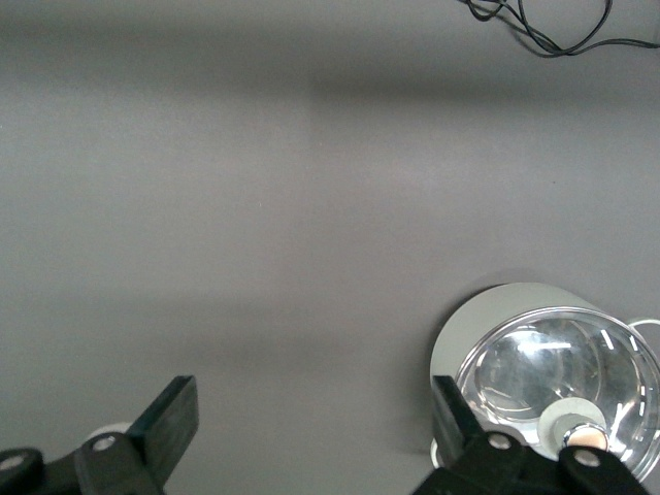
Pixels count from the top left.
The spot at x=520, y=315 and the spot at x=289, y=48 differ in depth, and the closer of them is the spot at x=520, y=315.
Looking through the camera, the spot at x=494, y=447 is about 10.0 cm away.
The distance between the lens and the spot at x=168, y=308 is 59.4 cm.
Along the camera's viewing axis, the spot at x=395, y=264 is 57.0 cm out.
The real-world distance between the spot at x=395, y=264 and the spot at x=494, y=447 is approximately 47.3 cm.
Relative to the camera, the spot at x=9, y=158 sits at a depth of 57.8 cm.
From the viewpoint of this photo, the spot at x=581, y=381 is 53.8 cm away.
